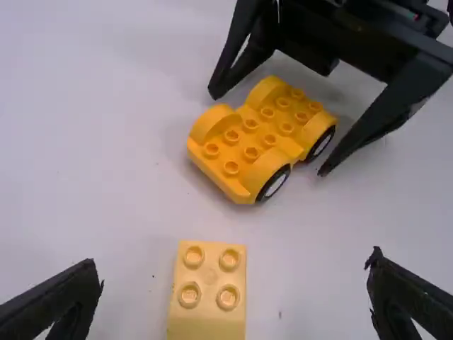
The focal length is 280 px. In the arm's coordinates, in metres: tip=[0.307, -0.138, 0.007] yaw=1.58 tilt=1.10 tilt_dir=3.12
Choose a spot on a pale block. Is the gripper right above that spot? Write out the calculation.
Pale block: pixel (208, 290)
Going straight down, the gripper lands at: (230, 292)
Gap right in the picture: about -0.009 m
Gap up in the picture: about 0.000 m
Picture right, in the arm's axes = (cos(yaw), sin(yaw)) = (cos(1.58), sin(1.58)) = (-0.009, 1.000)
Picture up, in the arm's axes = (-sin(yaw), cos(yaw)) = (-1.000, -0.009)
Move = gap right * picture right + gap up * picture up = -0.009 * (-0.009, 1.000) + 0.000 * (-1.000, -0.009) = (0.000, -0.009) m
Goal = tip + move = (0.307, -0.138) + (0.000, -0.009) = (0.307, -0.147) m
Length of the move = sqrt(0.000^2 + (-0.009)^2) = 0.009 m
Lined up (within 0.02 m)? 0.009 < 0.02, so yes
